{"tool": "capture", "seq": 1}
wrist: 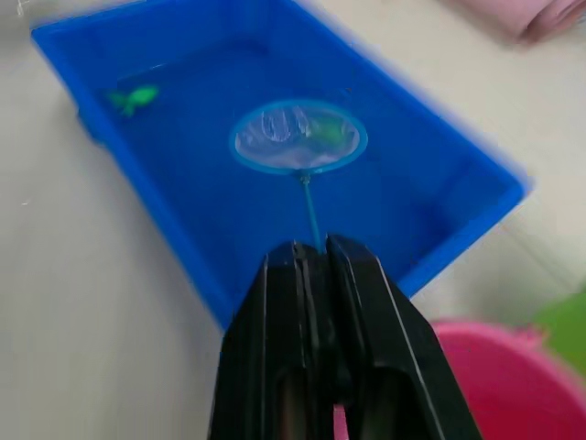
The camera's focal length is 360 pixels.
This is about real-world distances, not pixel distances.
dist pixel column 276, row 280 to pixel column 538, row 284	25.9 cm
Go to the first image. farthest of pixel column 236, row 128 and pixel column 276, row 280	pixel column 236, row 128
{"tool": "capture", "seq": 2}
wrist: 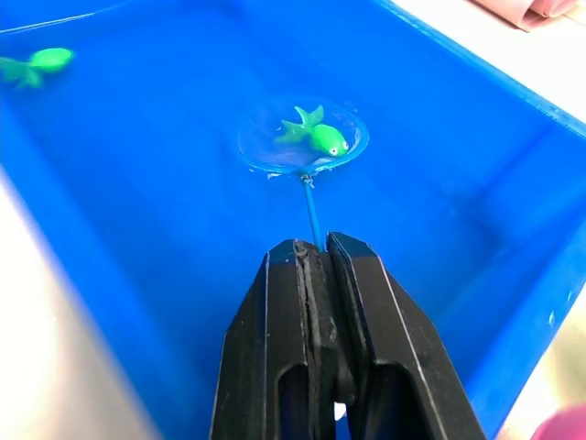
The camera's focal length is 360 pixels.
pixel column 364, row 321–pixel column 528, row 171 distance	15.7 cm
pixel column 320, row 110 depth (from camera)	19.8 cm
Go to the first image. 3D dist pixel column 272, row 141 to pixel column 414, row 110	10.1 cm
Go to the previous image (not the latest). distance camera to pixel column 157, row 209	18.9 cm
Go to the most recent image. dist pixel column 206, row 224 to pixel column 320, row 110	8.8 cm
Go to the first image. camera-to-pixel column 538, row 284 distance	25.3 cm
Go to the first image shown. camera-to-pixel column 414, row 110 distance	23.8 cm
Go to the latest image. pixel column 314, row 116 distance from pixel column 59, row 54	15.8 cm
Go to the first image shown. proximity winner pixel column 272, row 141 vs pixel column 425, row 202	pixel column 272, row 141
